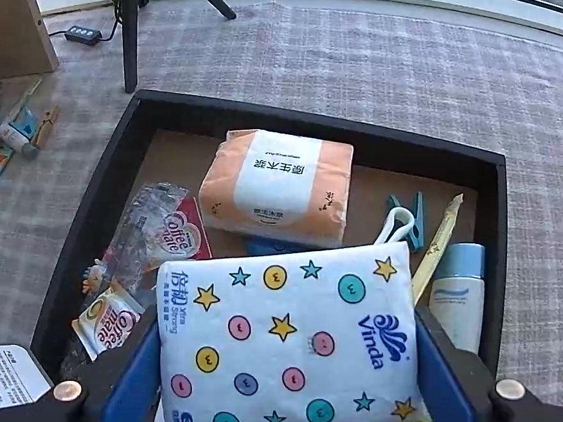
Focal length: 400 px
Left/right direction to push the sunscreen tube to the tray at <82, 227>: left.
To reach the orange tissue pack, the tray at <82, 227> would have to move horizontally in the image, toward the right.
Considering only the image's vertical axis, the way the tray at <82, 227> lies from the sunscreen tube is up.
